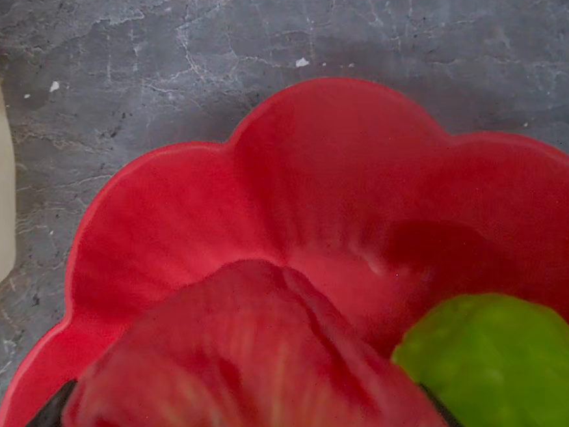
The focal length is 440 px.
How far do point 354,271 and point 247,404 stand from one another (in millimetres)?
149

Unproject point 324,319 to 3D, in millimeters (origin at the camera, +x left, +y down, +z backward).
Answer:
(-6, 17, -79)

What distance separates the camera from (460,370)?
0.502 feet

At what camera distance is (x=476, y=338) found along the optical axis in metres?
0.16

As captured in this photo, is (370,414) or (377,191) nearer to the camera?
(370,414)

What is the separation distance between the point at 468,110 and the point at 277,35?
10.5cm

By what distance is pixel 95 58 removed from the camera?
0.753 ft

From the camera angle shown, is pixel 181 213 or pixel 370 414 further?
pixel 181 213

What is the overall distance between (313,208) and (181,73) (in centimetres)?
10.1

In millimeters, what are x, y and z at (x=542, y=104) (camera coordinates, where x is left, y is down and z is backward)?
(-128, -53, -226)

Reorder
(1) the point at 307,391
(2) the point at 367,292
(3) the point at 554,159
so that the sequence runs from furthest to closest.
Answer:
(2) the point at 367,292 > (3) the point at 554,159 > (1) the point at 307,391

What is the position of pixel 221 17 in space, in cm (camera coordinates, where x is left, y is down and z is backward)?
(3.6, -10.3, -23.1)

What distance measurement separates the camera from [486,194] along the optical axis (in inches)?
7.34

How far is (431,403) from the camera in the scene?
0.09m

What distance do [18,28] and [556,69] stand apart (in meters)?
0.29

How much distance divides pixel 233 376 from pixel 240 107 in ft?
0.57

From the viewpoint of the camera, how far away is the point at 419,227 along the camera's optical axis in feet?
0.67

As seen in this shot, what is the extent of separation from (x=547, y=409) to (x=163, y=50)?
217 millimetres

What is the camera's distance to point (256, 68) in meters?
0.23

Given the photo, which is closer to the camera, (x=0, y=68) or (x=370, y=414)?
(x=370, y=414)

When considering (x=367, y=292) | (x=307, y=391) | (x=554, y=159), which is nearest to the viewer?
(x=307, y=391)

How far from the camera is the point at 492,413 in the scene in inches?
5.77

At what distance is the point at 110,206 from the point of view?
0.17 metres
